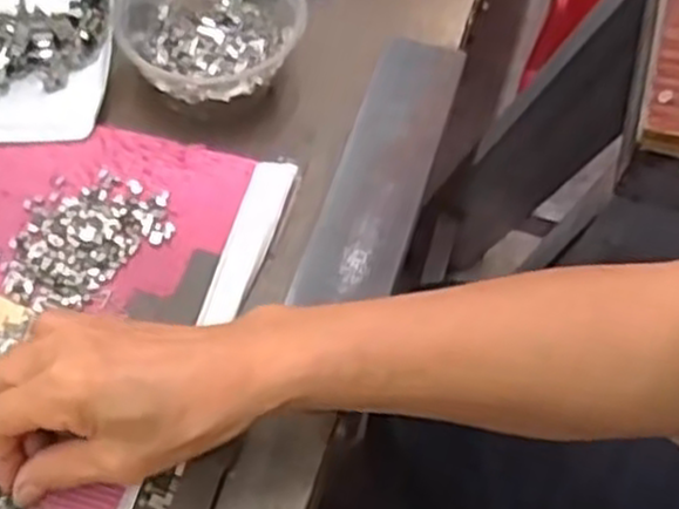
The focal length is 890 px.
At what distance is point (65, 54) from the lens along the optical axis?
52.3 cm

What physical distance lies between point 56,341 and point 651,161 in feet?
1.357

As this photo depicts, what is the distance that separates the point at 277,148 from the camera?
519 mm

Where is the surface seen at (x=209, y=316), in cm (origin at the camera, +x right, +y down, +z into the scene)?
(-6.7, 3.2, 44.9)

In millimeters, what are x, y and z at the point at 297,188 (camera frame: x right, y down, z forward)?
(-26, -37, 503)

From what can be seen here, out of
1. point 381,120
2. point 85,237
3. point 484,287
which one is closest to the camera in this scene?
point 484,287

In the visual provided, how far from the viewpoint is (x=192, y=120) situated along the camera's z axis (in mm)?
521

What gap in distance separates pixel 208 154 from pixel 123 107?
0.206ft

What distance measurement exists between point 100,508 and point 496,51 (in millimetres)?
1258

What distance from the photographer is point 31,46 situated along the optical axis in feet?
1.701

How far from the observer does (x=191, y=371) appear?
350 millimetres

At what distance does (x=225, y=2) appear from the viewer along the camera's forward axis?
1.780 ft

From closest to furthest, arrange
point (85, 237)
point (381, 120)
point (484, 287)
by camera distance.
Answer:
point (484, 287) → point (85, 237) → point (381, 120)

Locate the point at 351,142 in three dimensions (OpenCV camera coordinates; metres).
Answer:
(0.004, -0.063, 0.519)

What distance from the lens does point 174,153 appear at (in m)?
0.495

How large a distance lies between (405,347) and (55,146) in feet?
0.802

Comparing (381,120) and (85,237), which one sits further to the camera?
(381,120)

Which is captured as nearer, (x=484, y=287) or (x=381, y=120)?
(x=484, y=287)

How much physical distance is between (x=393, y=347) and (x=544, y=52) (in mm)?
1195

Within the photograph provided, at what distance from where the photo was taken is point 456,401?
384 millimetres

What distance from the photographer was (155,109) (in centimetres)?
51.7

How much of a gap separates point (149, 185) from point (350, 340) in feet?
0.560
